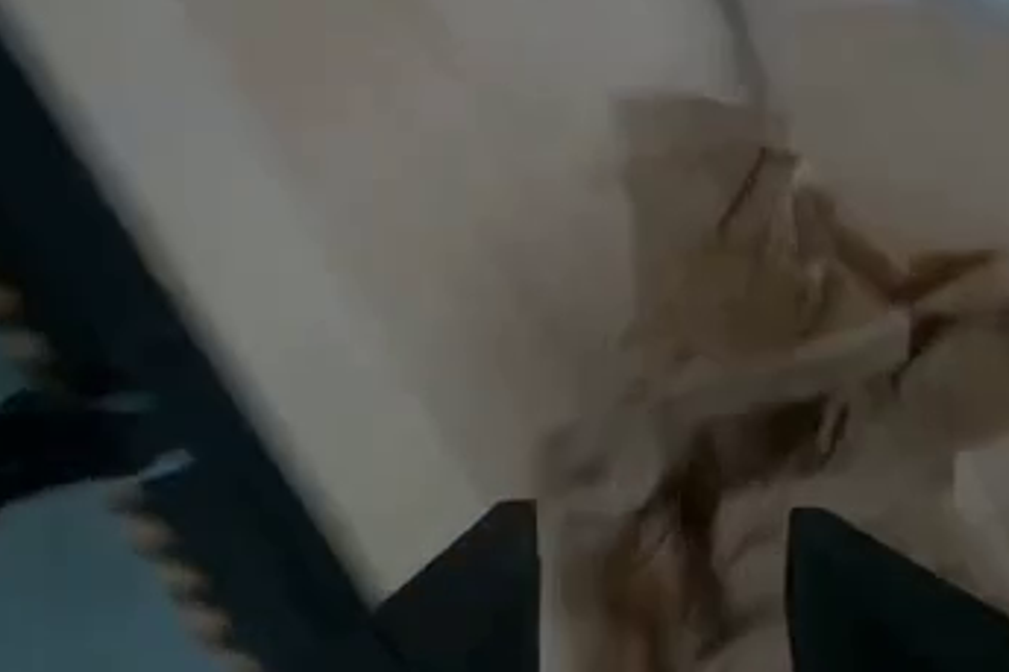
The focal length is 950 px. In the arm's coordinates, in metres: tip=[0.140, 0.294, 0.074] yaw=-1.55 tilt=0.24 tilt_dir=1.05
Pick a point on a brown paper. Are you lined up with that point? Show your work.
Brown paper: at (796, 412)
Spot straight below the gripper: (699, 392)
Gap right in the image ≈ 0.018 m
Gap up in the image ≈ -0.003 m
Image right, in the arm's axes = (cos(yaw), sin(yaw)) = (cos(-1.55), sin(-1.55)) = (0.021, -1.000)
Image up, in the arm's axes = (-sin(yaw), cos(yaw)) = (1.000, 0.021)
Move = gap right × image right + gap up × image up = 0.018 × (0.021, -1.000) + (-0.003) × (1.000, 0.021) = (-0.003, -0.018) m
New position = tip + move = (0.140, 0.294) + (-0.003, -0.018) = (0.137, 0.276) m
Length of the move = √((-0.003)² + (-0.018)²) = 0.018 m
Lined up (within 0.02 m)? 0.018 < 0.02, so yes
